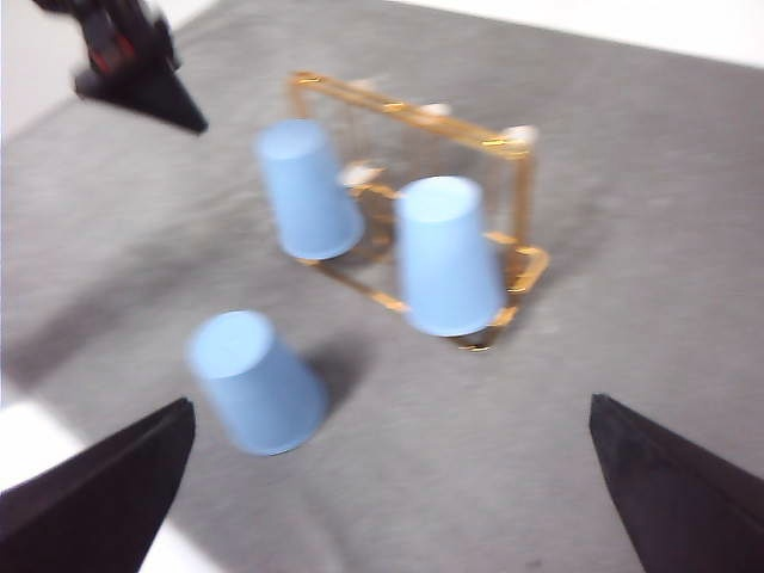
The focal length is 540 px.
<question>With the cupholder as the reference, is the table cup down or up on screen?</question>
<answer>down</answer>
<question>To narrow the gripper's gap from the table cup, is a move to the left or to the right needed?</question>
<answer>left</answer>
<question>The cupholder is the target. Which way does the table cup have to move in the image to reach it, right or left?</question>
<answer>right</answer>
